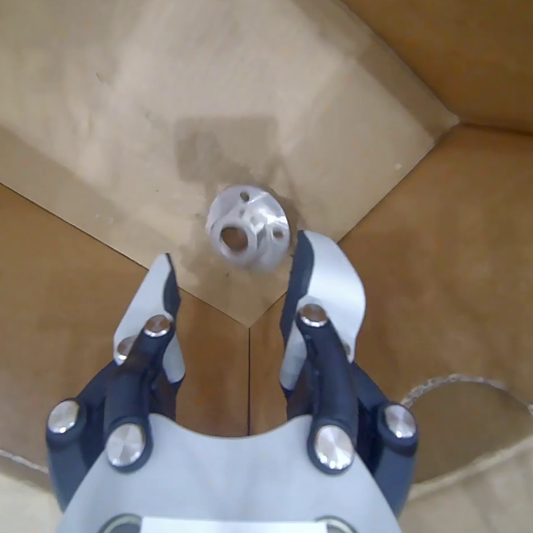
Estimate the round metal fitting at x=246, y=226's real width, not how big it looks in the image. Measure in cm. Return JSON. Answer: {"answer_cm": 5.9}
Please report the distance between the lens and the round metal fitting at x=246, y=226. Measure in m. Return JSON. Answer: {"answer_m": 0.180}
